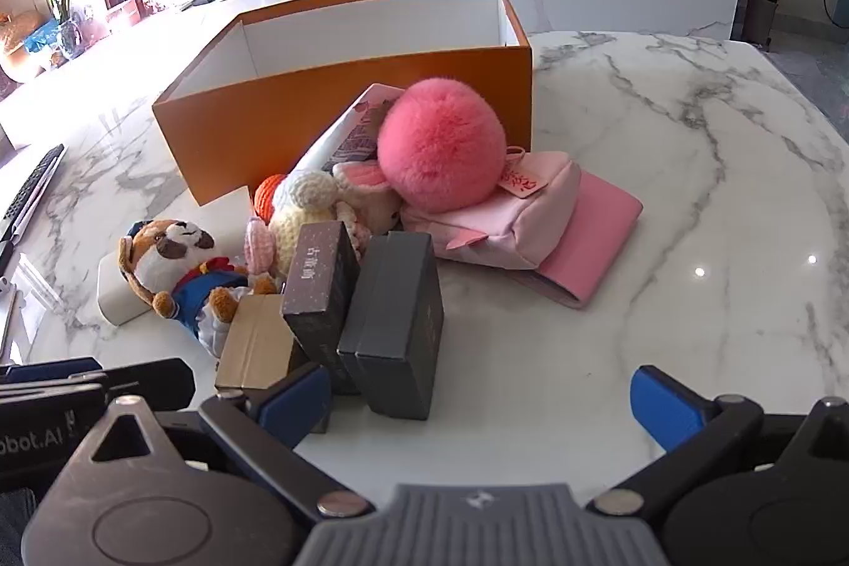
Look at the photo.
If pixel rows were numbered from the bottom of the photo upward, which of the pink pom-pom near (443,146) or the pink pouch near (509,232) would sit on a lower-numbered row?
The pink pouch
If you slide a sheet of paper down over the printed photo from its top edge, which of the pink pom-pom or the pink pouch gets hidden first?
The pink pom-pom
